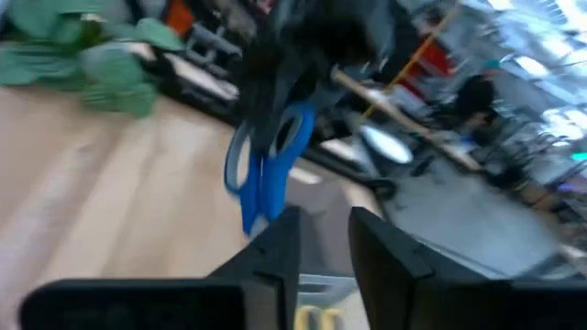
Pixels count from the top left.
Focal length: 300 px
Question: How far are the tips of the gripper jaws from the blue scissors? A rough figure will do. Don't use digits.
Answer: Eleven centimetres

